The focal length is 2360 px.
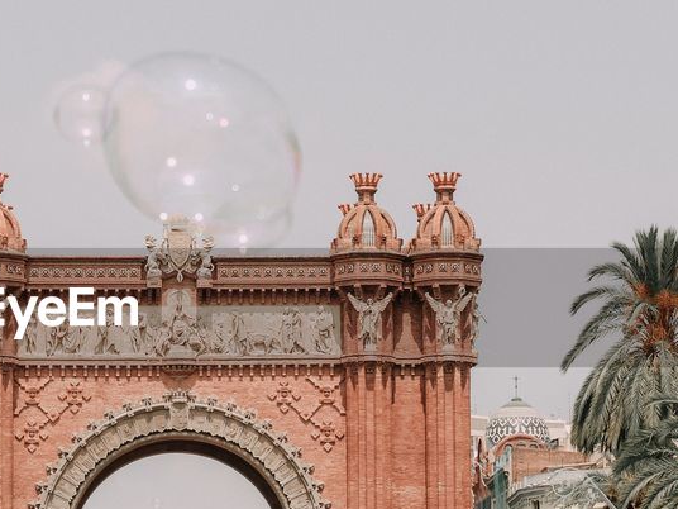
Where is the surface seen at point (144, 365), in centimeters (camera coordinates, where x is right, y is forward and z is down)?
(-475, 5752, 271)

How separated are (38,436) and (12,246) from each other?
4.70 m

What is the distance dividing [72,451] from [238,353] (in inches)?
185

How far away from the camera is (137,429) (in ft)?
188

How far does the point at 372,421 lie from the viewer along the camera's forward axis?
188 ft

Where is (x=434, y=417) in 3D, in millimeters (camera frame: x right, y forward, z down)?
(2311, 57360, 3942)

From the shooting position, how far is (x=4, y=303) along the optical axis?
2242 inches

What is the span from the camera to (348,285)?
57.2 metres

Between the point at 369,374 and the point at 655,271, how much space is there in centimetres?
831

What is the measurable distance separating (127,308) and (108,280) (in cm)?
85

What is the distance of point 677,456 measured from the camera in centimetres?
4895

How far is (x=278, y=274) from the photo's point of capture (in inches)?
2265

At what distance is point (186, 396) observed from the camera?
188ft

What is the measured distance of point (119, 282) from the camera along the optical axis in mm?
57645

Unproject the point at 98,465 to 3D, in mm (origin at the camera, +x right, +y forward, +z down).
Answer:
(-5875, 57262, 5143)

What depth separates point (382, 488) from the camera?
5711 centimetres

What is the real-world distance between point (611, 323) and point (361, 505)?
8.28 meters

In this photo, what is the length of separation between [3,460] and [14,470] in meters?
0.48
